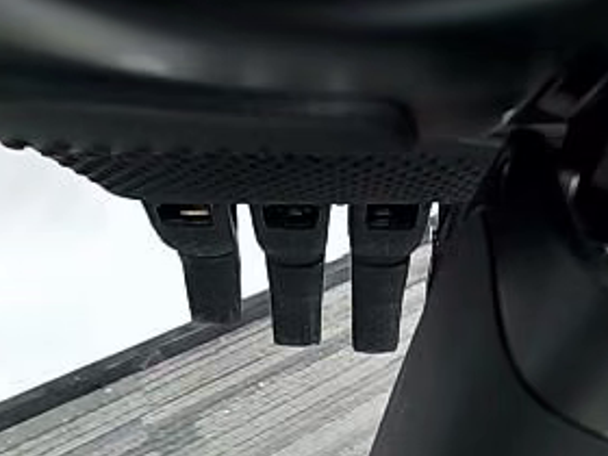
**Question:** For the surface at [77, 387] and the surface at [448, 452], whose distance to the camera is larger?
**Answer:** the surface at [77, 387]

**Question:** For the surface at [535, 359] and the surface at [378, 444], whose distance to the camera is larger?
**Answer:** the surface at [378, 444]

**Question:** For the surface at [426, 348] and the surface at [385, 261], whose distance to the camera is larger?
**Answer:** the surface at [385, 261]

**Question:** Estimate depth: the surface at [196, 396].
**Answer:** 643 mm

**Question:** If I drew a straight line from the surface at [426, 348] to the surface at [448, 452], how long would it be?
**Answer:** 12 mm

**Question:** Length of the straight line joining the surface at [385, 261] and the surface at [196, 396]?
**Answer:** 542 mm

